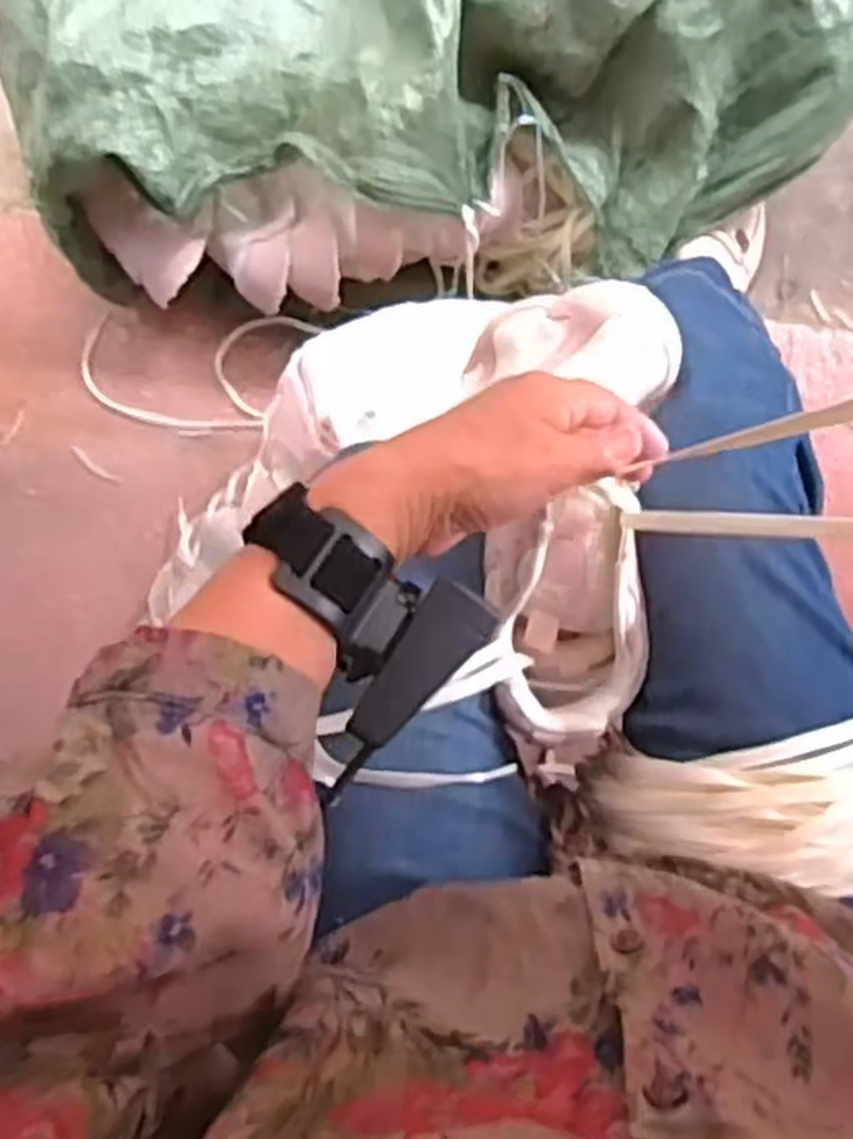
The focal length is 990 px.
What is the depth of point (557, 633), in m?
0.472
